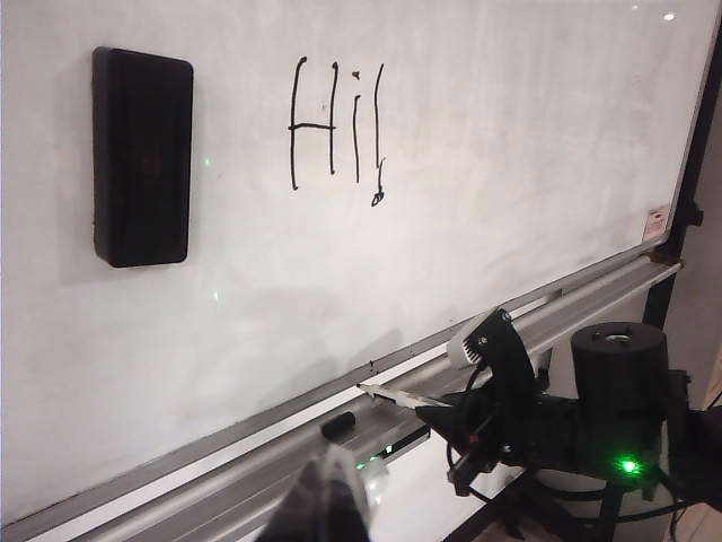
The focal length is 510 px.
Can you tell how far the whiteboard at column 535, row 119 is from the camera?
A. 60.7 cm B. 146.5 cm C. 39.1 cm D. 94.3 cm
A.

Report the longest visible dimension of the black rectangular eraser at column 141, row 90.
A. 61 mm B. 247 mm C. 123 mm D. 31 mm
C.

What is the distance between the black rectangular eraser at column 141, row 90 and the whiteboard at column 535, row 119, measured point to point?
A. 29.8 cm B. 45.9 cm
B.

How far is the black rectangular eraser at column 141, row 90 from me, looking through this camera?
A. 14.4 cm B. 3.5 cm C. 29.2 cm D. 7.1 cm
C.

